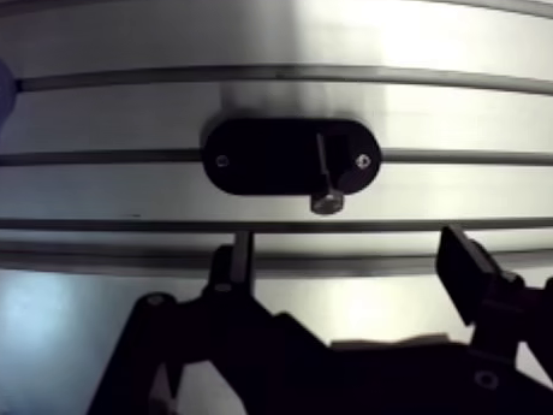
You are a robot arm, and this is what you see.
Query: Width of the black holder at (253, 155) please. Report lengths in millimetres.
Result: 45 mm
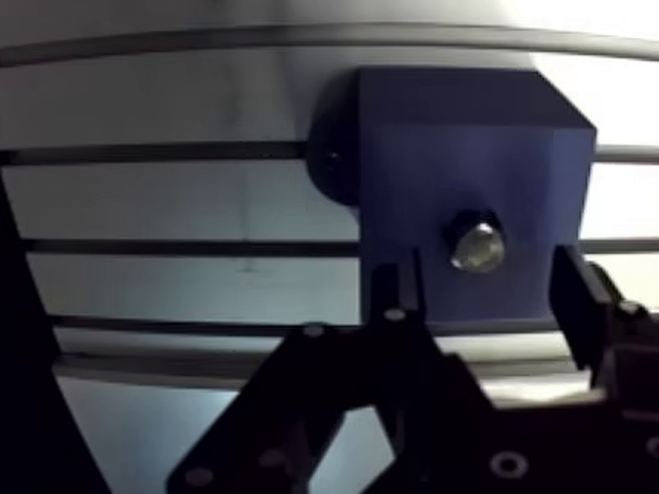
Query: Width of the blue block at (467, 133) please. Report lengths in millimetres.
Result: 71 mm
